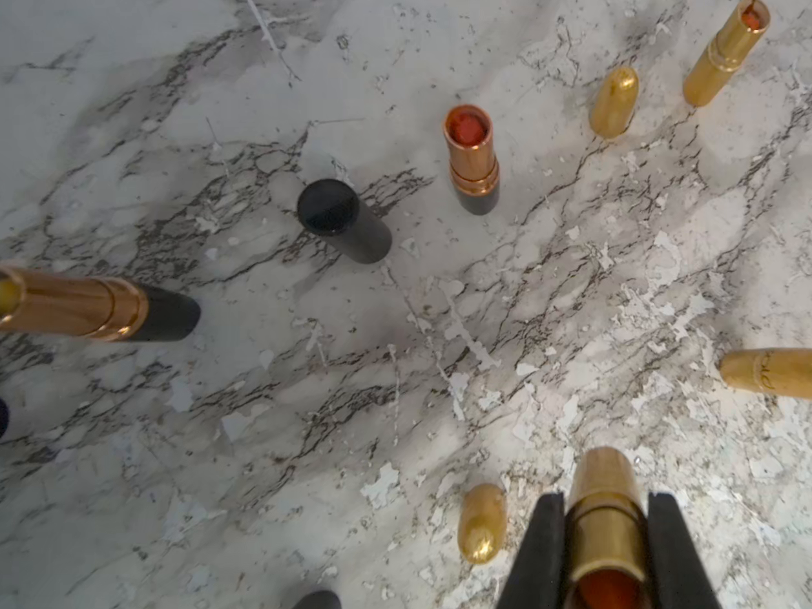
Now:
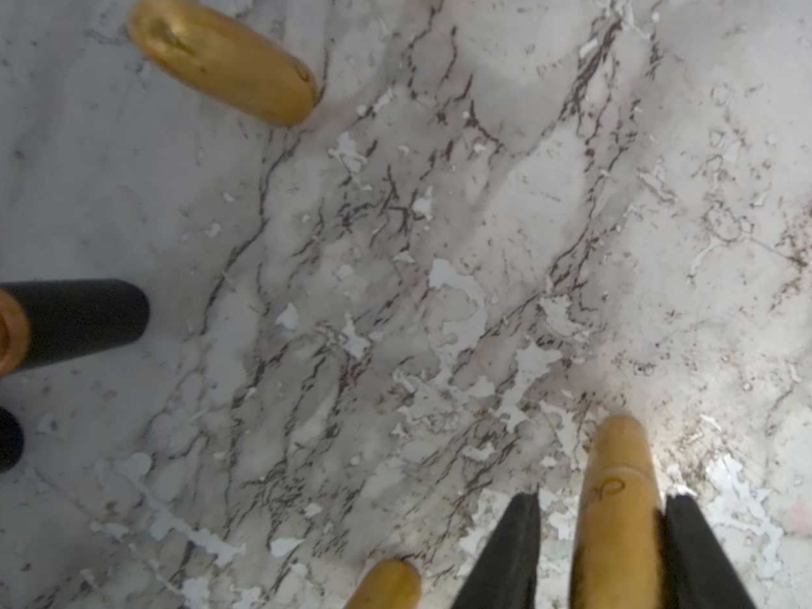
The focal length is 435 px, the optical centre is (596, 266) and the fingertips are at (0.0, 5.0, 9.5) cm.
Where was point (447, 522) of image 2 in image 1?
[628, 385]
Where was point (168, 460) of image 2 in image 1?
[474, 290]
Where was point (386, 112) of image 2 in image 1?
[655, 149]
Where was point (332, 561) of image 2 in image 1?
[551, 389]
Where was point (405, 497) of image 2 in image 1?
[607, 361]
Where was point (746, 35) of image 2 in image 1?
out of view
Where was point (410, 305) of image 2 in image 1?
[641, 250]
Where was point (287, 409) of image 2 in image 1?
[555, 284]
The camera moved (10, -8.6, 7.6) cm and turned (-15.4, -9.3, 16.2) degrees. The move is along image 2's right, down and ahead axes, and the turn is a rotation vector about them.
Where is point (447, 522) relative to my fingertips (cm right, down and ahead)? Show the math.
Match in image 1: (628, 385)
Lens distortion: small
With the camera's turn undone = (628, 385) rotated by (15.4, 9.3, -16.2) degrees = (714, 245)
Disparity in y = 245 - 522 = -277 px
Pixels from centre = 245 - 266 = -21 px
Depth = (focal length * move down - pixels from centre * move ahead) / disparity = (435 * (-8.6) - (-21) * 7.6) / (-277) = (-3741 - (-159.6)) / (-277) = -3581.4 / (-277) = 12.9 cm
Right of the camera ≈ -4.4 cm
Down from the camera ≈ 7.1 cm
Offset = (right, down, depth) - fingertips = (-4.4, 7.1, 12.9) - (0.0, 5.0, 9.5) = (-4.4, 2.1, 3.4) cm
Would closing now pinch that exact spot? no
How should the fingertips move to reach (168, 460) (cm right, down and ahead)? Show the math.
Match in image 1: (474, 290)
Lens distortion: small
With the camera's turn undone = (474, 290) rotated by (15.4, 9.3, -16.2) degrees = (541, 197)
Disparity in x = 541 - 168 = 373 px
Pixels from centre = 541 - 596 = -55 px
Depth = (focal length * move right - pixels from centre * move ahead) / disparity = (435 * 10 - (-55) * 7.6) / 373 = (4350 - (-418)) / 373 = 4768 / 373 = 12.8 cm
Right of the camera ≈ -12.7 cm
Down from the camera ≈ 5.3 cm
Offset = (right, down, depth) - fingertips = (-12.7, 5.3, 12.8) - (0.0, 5.0, 9.5) = (-12.7, 0.3, 3.3) cm
Would closing now pinch that exact spot? no
